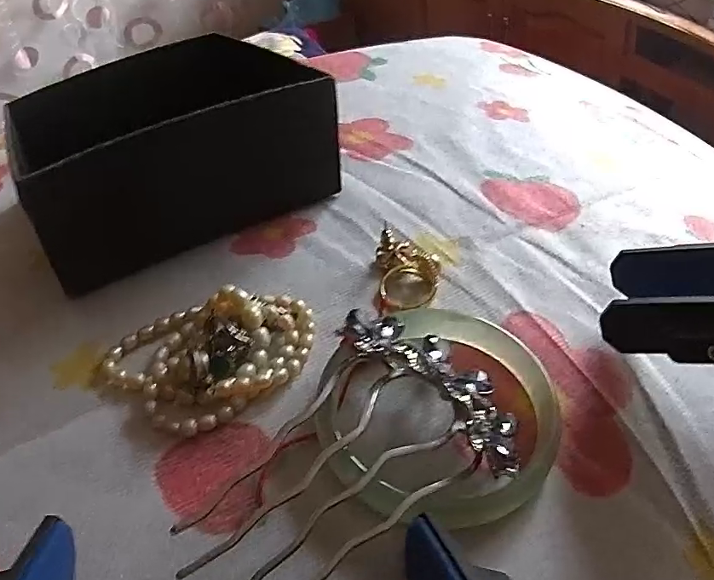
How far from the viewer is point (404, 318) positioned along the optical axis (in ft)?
0.578

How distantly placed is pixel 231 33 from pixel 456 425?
2245 mm

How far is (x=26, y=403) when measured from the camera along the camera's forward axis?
0.147m

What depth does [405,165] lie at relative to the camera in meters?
0.259

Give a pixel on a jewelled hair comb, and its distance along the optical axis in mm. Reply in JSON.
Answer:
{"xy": [446, 385], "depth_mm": 138}

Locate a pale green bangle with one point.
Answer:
(546, 419)

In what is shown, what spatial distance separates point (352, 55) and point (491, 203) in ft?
0.790

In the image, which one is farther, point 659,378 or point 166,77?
point 166,77

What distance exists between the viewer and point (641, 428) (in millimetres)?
145

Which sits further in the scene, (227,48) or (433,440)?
(227,48)

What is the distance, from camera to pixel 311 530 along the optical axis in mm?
120

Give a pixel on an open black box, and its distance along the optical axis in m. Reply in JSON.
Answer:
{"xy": [174, 170], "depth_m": 0.181}

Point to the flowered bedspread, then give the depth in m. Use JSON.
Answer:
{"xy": [513, 170], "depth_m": 0.259}

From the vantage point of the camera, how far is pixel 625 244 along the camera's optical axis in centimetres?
21.6

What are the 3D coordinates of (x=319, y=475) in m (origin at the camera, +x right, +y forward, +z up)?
(-0.009, 0.132, -0.049)

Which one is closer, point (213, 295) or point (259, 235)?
point (213, 295)

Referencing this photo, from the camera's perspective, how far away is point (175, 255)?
0.670 feet

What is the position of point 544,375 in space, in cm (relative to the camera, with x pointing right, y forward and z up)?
(5.9, 15.4, -2.4)

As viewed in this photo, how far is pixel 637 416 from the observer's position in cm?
14.9

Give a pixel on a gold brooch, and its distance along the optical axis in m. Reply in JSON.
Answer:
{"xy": [406, 269], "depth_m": 0.194}

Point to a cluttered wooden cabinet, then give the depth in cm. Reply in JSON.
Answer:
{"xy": [538, 2], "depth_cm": 123.7}

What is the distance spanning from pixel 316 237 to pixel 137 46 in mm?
2042

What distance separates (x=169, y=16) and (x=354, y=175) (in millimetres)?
2015
